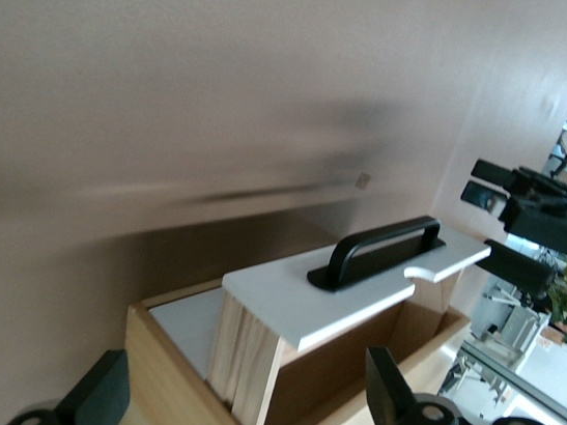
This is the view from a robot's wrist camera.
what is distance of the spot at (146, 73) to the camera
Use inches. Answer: The spot at (146, 73) sits about 11.9 inches away.
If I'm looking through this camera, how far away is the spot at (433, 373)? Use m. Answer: 0.483 meters, roughly.
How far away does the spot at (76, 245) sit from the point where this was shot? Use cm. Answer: Close to 32.4 centimeters.
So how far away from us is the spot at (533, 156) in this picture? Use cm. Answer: 120.1 centimeters.
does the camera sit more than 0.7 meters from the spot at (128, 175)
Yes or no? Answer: no
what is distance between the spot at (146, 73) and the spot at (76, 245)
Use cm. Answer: Best guess: 15.0 centimeters.
